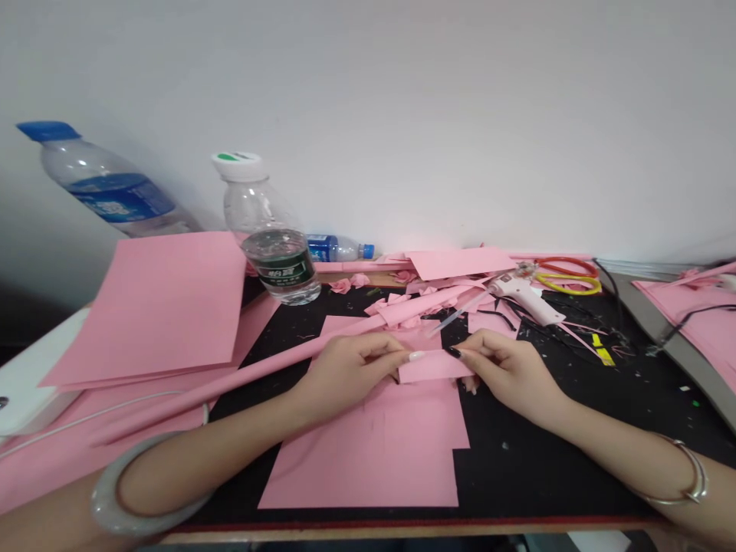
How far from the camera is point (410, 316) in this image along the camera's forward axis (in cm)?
29.9

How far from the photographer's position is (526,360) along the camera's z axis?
0.629ft

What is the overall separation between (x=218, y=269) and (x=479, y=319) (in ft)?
1.072

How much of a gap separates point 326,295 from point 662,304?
0.494 meters

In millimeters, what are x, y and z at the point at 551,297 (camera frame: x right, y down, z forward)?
(285, 46, 334)

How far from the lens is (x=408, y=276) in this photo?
37.1cm

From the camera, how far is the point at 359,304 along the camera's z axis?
34.8 cm

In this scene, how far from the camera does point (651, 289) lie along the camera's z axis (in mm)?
309

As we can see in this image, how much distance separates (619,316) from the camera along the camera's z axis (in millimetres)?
289

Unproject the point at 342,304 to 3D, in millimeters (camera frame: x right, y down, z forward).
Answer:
(-33, 54, 350)

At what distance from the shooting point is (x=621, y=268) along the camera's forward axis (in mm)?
359

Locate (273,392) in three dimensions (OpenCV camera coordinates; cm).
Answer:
(-9.4, 15.8, 26.7)

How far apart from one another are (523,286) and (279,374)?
1.113 feet

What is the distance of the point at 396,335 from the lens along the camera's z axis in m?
0.302

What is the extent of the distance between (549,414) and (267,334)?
12.24 inches

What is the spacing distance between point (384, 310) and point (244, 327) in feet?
0.578

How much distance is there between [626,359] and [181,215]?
635 millimetres

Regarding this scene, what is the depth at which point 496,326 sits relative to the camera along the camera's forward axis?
0.981 feet
